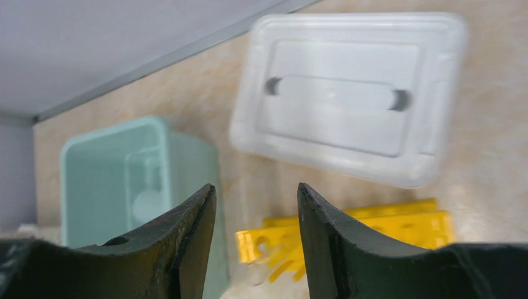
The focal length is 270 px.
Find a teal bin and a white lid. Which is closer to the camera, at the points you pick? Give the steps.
Teal bin: pixel (138, 165), depth ≈ 50.4 cm
White lid: pixel (350, 75), depth ≈ 37.4 cm
Depths: 37.4 < 50.4
Answer: white lid
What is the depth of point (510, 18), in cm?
30.8
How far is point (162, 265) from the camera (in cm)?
6.7
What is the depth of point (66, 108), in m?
0.66
